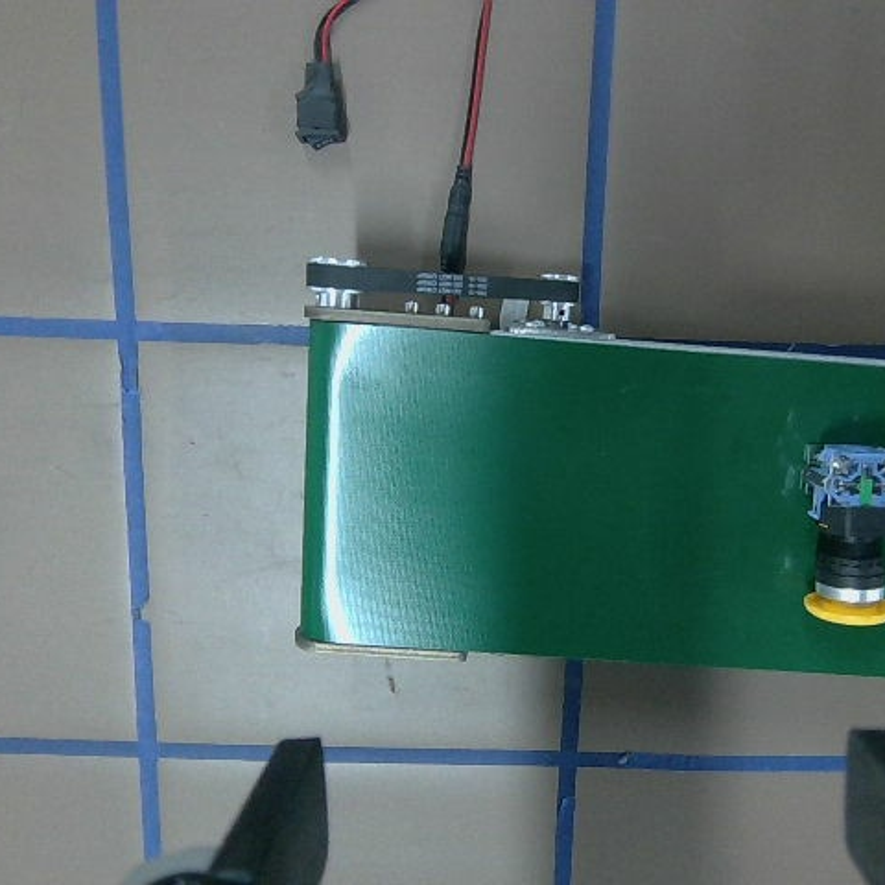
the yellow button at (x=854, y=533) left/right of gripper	Right.
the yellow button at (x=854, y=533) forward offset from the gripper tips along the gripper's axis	219 millimeters.
